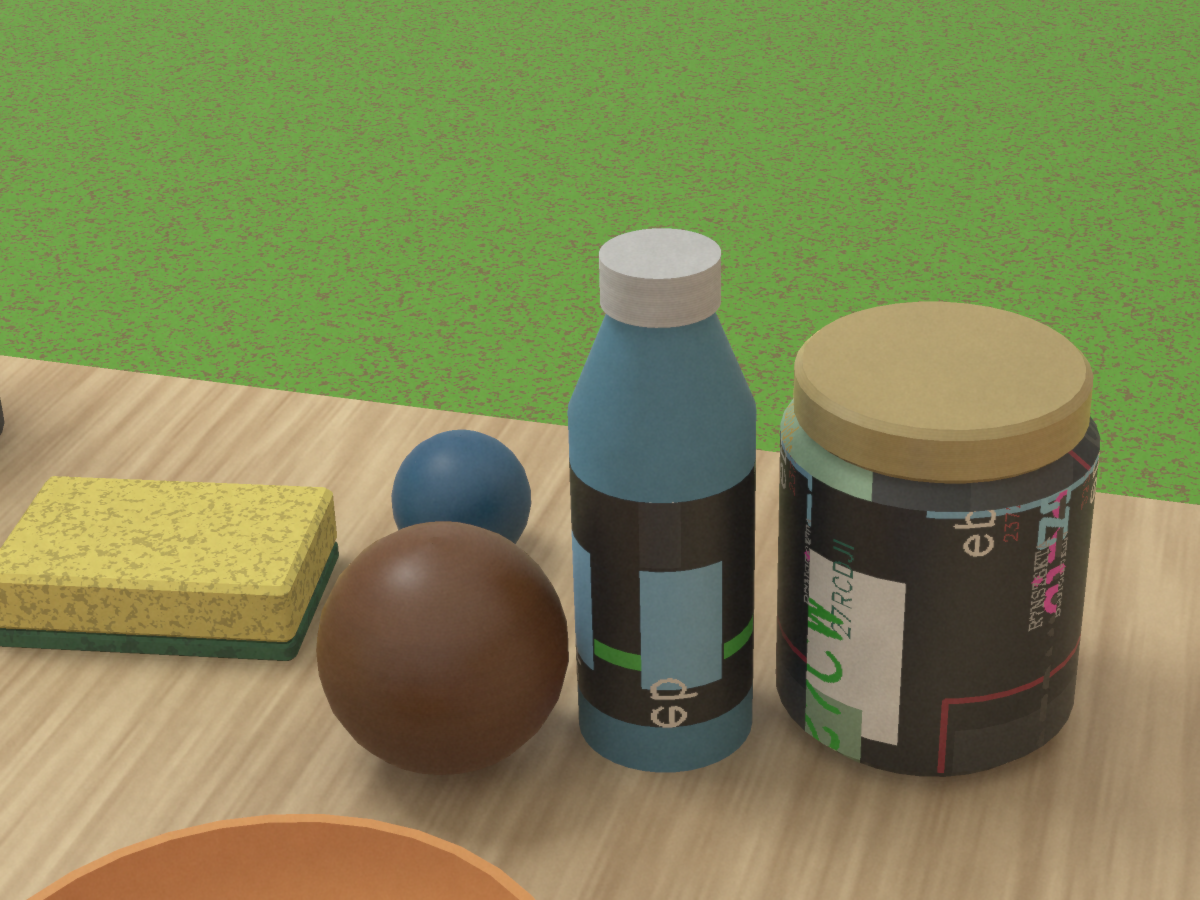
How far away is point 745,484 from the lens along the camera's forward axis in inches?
21.52

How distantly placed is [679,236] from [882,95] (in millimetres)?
2545

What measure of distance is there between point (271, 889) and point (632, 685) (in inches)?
4.35

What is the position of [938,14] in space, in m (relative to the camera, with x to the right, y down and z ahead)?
(0.520, -0.669, 3.317)

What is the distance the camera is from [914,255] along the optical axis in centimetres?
254.5

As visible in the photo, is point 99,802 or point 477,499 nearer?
point 99,802

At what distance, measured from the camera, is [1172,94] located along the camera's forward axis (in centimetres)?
299.0

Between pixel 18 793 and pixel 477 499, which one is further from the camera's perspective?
pixel 477 499

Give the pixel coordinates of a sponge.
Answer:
[167, 568]

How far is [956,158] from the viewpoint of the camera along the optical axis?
2805 millimetres

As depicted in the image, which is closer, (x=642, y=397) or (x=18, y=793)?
(x=642, y=397)

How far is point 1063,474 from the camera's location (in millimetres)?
535

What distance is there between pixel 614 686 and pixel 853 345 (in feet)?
0.358

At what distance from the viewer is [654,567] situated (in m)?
0.545

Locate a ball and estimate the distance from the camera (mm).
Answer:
[442, 648], 539 mm

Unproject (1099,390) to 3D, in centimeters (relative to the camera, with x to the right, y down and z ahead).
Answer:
(51.9, -6.2, 224.1)

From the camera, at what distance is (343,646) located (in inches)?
21.60

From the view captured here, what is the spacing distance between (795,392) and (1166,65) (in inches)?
106.52

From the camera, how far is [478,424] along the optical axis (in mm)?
748
